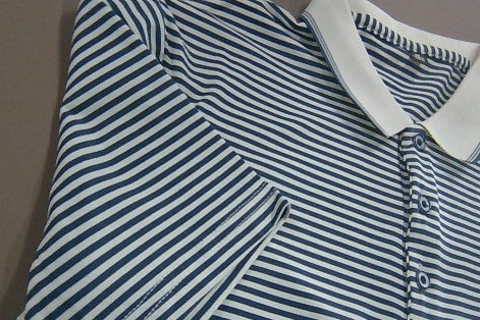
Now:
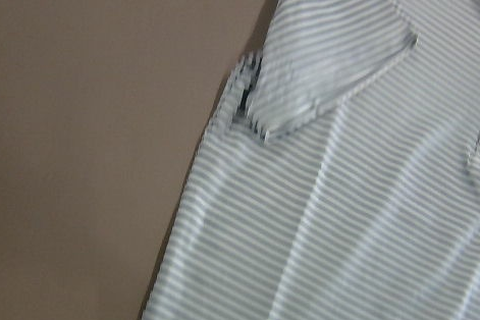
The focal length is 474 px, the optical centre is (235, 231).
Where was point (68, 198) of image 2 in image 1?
out of view
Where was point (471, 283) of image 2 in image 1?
out of view
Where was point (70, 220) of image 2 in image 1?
out of view
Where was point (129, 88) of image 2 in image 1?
out of view
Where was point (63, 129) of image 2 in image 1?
out of view
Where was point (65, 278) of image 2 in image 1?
out of view
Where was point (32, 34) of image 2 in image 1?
out of view
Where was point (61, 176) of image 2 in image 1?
out of view
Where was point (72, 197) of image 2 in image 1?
out of view
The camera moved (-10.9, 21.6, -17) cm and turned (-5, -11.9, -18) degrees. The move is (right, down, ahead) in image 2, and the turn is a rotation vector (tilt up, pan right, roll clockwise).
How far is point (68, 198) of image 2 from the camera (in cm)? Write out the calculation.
Same point in image 1: out of view, so can't triangulate
Depth by eye ≈ 30.6 cm
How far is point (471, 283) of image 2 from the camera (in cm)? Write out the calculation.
Same point in image 1: out of view, so can't triangulate
Depth by eye ≈ 37.1 cm
